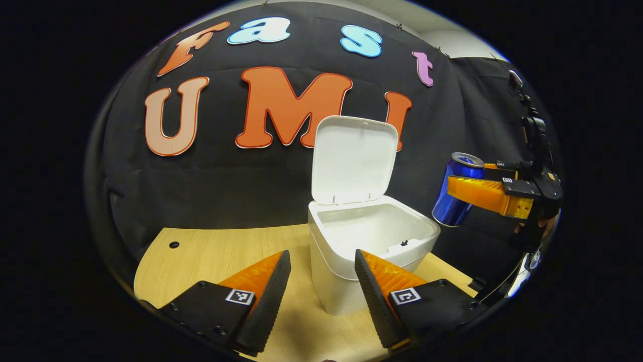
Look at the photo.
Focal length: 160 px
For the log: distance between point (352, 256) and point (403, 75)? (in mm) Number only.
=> 834
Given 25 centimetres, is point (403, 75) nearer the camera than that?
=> No
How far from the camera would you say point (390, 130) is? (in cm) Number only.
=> 31.8
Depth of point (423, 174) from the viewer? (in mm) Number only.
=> 785
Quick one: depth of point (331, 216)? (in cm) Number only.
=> 36.1
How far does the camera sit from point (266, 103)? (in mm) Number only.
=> 426
